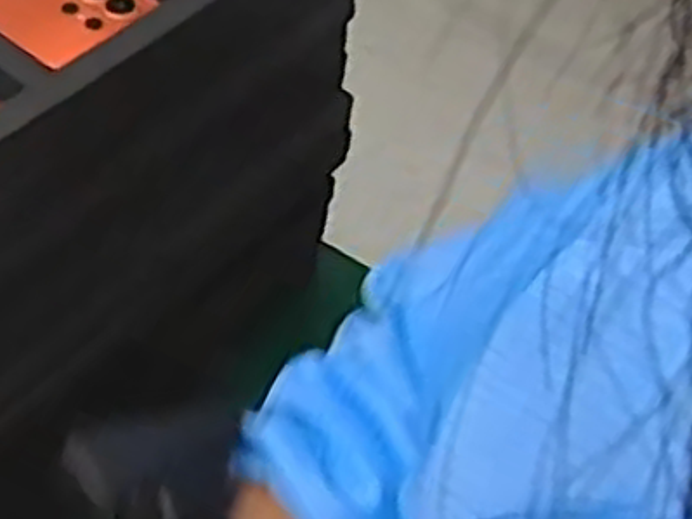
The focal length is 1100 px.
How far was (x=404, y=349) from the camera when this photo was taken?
45.1 cm

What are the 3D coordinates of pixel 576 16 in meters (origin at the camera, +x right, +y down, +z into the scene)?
(0.432, -0.464, 2.162)

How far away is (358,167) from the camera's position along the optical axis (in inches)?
68.50

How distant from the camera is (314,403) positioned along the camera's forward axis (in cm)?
44.5

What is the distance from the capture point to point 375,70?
191.2 centimetres

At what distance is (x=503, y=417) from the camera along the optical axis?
314mm

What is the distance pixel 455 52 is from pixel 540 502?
1.77 metres

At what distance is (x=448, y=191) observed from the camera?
1767mm

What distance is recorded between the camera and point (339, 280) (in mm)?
939

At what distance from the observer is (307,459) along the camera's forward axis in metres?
0.42

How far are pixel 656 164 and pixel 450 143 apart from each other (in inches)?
60.38

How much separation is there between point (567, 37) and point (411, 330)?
1746mm

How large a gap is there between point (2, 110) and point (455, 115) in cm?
142.3

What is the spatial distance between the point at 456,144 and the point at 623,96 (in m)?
0.34

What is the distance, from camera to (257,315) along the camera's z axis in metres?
0.78

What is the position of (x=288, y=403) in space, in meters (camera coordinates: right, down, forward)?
(-0.024, 0.057, 0.449)

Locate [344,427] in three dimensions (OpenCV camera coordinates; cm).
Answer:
(-0.2, 6.4, 43.6)

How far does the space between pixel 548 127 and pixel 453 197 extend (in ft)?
0.92
